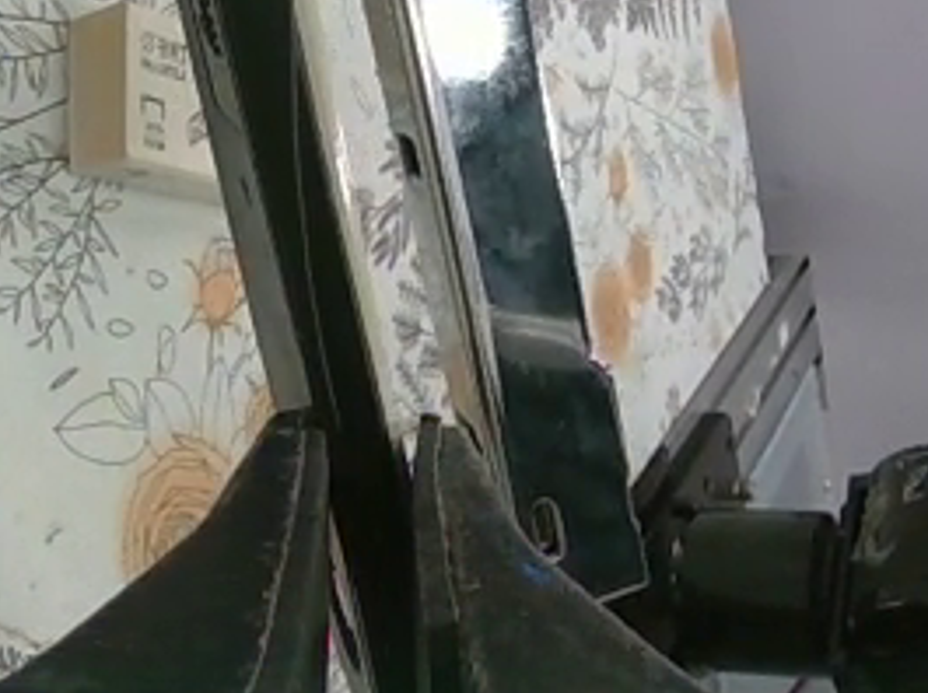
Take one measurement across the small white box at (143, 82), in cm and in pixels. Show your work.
Real span: about 3.4 cm
Opposite edges: (143, 8), (143, 187)
Span in pixels = 187 - 8 = 179 px
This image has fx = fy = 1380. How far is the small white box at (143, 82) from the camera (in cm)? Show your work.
Depth = focal length * real span / span in pixels = 1380 * 3.4 / 179 = 26.2 cm
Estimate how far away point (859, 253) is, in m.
0.751
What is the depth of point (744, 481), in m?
0.619
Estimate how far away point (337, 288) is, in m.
0.133
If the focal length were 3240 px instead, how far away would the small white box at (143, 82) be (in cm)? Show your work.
Depth = focal length * real span / span in pixels = 3240 * 3.4 / 179 = 61.5 cm
